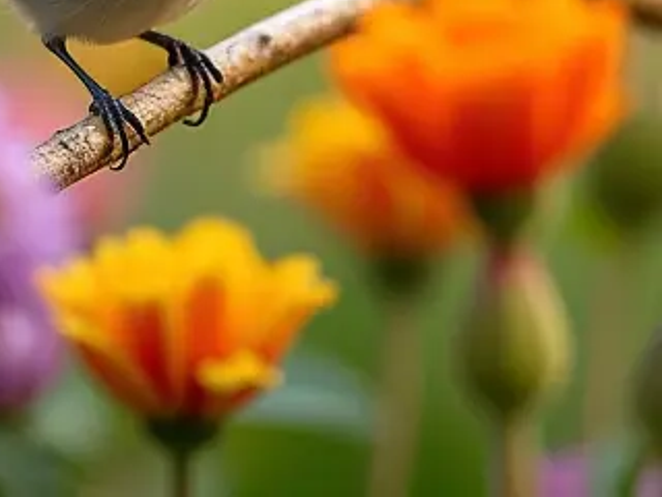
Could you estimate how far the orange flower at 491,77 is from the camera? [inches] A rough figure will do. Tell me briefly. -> 22 inches.
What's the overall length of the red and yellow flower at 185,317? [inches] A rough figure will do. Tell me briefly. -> It's about 2 inches long.
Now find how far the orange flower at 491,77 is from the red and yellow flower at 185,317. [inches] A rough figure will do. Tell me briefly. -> The distance is about 3 inches.
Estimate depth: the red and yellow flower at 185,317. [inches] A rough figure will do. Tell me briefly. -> The red and yellow flower at 185,317 sits about 20 inches away.
